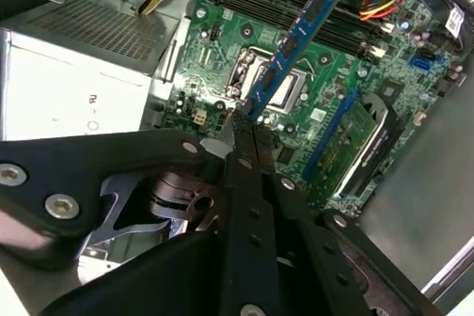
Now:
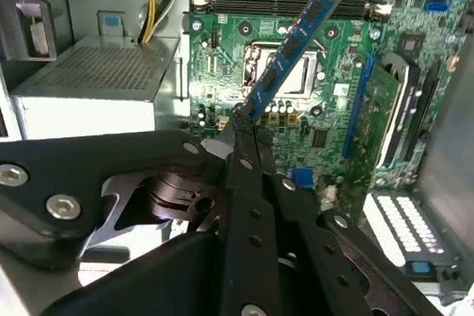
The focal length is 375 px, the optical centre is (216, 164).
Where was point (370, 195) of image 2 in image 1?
hidden
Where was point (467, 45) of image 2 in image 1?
[436, 106]
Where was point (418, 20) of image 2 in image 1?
[402, 71]
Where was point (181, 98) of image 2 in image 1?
[165, 80]
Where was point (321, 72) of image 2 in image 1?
[304, 93]
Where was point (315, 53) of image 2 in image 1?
[305, 73]
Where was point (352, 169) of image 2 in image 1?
[308, 192]
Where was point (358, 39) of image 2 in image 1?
[347, 72]
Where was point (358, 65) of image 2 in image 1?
[340, 96]
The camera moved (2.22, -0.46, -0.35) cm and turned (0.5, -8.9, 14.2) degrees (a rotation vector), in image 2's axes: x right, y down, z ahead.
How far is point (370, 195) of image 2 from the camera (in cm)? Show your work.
In image 1: hidden, so can't triangulate
Depth ≈ 40.7 cm
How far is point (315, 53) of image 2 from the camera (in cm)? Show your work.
In image 1: (305, 73)
Lens distortion: small
With the camera's turn undone = (305, 73) rotated by (-0.5, 8.9, -14.2) degrees = (342, 45)
Parallax in x = 342 - 315 = 27 px
Pixels from centre = 342 - 216 = 126 px
Depth = (focal length · move right - pixels from centre · move ahead) / parallax = (375 · 2.22 - 126 · (-0.35)) / 27 = (832.5 - (-44.1)) / 27 = 876.6 / 27 = 32.5 cm
